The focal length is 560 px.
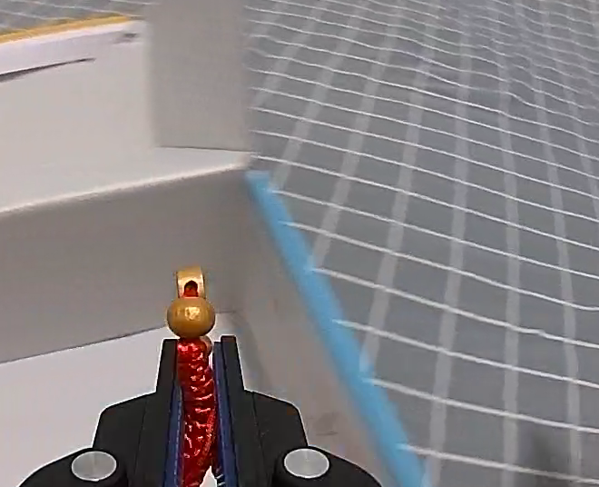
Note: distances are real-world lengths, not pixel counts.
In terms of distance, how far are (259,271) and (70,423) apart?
0.14m

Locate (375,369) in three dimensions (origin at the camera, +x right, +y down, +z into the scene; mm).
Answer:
(48, 76, 334)

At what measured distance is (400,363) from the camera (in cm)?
34.0

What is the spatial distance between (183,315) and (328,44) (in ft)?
1.87

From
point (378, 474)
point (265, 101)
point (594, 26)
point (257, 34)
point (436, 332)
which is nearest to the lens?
point (378, 474)

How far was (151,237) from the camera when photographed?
26.5 centimetres

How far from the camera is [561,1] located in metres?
0.82

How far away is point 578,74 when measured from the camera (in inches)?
26.97

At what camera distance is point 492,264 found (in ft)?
1.37

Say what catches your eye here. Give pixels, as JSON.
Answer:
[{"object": "red braided cord charm", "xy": [197, 421]}]

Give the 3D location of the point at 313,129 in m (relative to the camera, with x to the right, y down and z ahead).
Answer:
(0.014, -0.104, 0.505)

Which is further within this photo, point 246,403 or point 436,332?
point 436,332

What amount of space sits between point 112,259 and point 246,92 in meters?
0.10

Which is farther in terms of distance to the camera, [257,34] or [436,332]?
[257,34]

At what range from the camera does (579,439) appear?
316 millimetres

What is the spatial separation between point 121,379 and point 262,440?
0.788 ft

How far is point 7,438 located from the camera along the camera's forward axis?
262 millimetres

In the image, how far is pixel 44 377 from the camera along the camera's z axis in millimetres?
291
